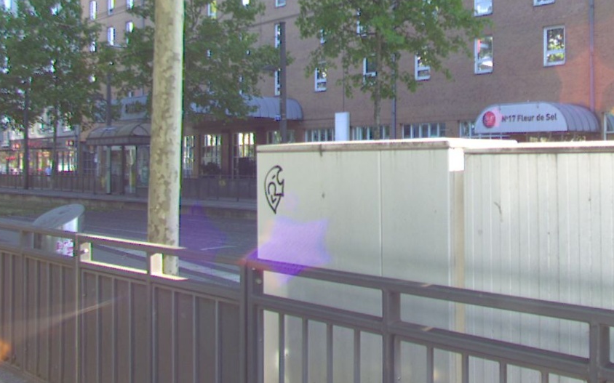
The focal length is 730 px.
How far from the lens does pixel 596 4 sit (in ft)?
96.4

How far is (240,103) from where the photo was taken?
29.7m

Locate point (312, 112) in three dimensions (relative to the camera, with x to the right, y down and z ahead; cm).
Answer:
(38, -461, 4347)

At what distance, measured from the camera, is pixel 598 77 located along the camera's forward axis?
96.3 feet

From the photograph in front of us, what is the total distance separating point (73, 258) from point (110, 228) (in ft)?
49.2

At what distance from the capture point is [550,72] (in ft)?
102

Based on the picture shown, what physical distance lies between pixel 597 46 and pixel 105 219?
2054 cm

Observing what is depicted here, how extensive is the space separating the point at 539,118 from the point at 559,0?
6011 millimetres

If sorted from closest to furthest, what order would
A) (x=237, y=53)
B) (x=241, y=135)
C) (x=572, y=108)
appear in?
(x=572, y=108) → (x=237, y=53) → (x=241, y=135)

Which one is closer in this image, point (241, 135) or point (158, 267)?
point (158, 267)

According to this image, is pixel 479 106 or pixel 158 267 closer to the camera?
pixel 158 267

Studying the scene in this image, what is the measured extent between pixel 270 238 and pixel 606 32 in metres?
19.4

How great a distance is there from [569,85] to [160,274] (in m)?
25.0

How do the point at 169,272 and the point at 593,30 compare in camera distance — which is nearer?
the point at 169,272

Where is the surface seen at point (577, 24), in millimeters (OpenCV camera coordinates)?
(11691, -7005, 29990)

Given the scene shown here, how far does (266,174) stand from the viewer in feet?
10.3

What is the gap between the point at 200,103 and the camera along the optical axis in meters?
32.9

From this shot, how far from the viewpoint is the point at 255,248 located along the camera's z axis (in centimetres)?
1449

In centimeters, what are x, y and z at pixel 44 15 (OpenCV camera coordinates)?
(-1386, -914, 3992)

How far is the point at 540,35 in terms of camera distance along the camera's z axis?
3150 centimetres

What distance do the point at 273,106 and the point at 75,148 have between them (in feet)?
157

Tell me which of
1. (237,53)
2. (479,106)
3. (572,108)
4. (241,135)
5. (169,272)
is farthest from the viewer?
(241,135)

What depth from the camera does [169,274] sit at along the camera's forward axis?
33.0 feet
